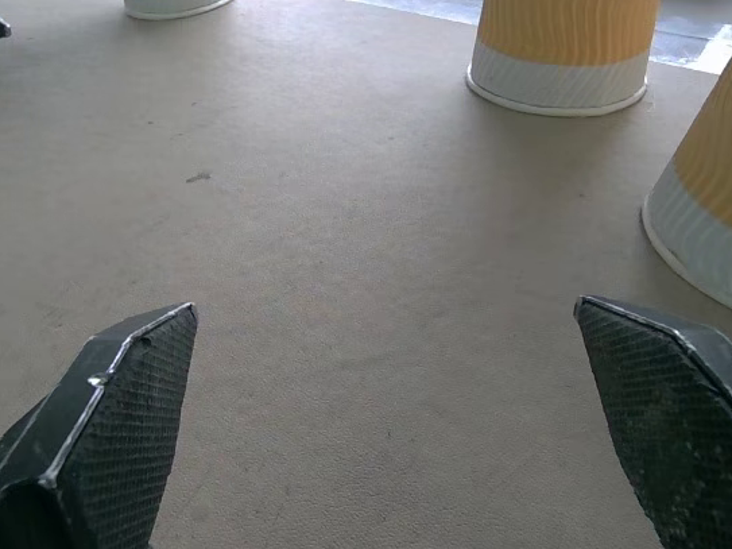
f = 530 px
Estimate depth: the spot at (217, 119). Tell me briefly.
The range from the camera to the spot at (217, 119) is 222 mm.
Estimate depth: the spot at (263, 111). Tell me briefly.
The range from the camera to the spot at (263, 111) is 225 mm.
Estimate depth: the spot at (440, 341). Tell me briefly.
The range from the camera to the spot at (440, 341) is 138 mm.
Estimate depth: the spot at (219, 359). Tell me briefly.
The range from the camera to the spot at (219, 359) is 137 mm.
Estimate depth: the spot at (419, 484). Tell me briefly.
The range from the camera to the spot at (419, 484) is 112 mm.
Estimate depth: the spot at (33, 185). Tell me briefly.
The range from the camera to the spot at (33, 185) is 195 mm.
